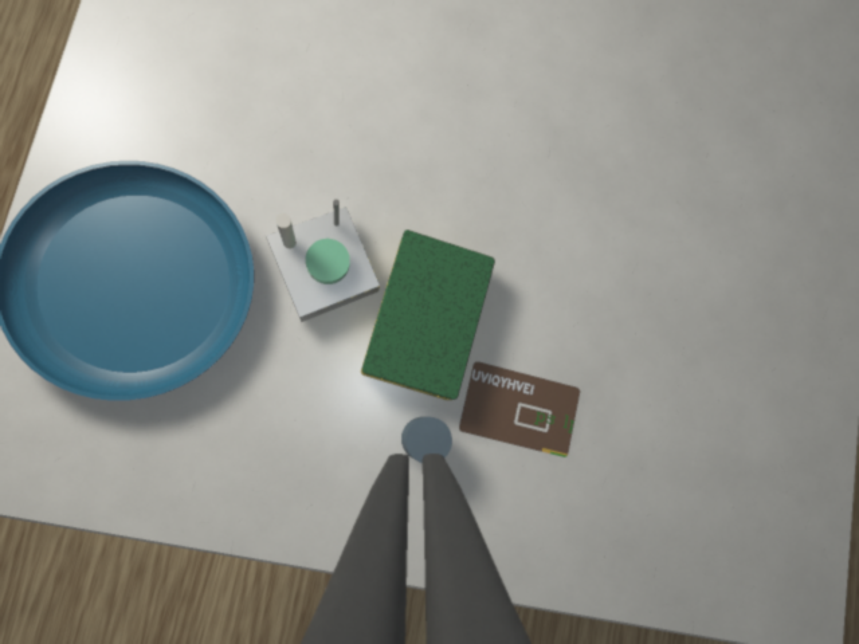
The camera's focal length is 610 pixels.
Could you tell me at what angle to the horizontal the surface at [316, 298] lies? 0°
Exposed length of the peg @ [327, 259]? 1.1 cm
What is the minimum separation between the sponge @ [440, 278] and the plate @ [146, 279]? 8.5 cm
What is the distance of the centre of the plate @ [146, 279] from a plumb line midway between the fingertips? 19.2 cm
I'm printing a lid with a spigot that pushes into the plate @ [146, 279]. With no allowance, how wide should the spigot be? 16.0 cm
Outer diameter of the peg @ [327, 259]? 3.1 cm
